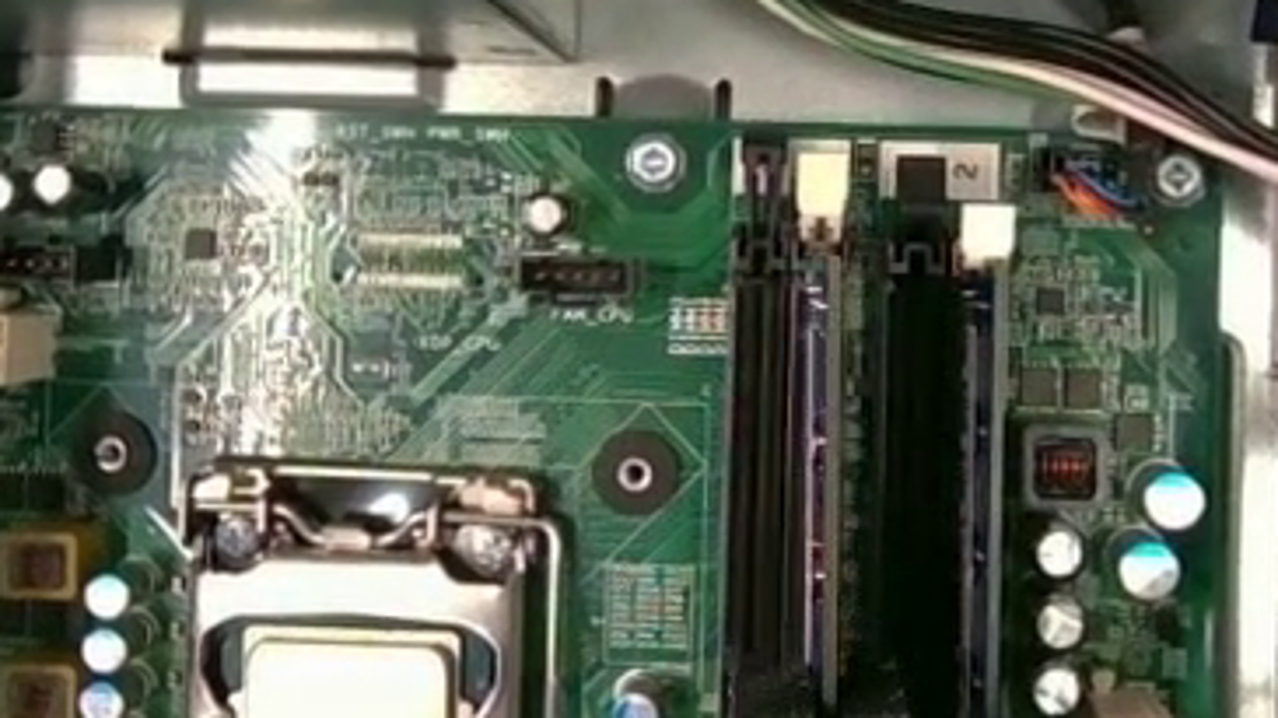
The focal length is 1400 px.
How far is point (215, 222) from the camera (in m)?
0.198
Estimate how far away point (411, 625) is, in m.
0.190
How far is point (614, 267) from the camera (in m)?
0.191
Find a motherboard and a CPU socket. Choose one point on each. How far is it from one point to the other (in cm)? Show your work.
Motherboard: at (169, 520), depth ≈ 19.5 cm
CPU socket: at (372, 716), depth ≈ 18.7 cm
Difference in the image plane ≈ 3.9 cm
Depth difference = 19.5 - 18.7 = 0.8 cm
Distance = sqrt(difference in the image plane^2 + depth difference^2) = sqrt(3.9^2 + 0.8^2) = 4.0 cm
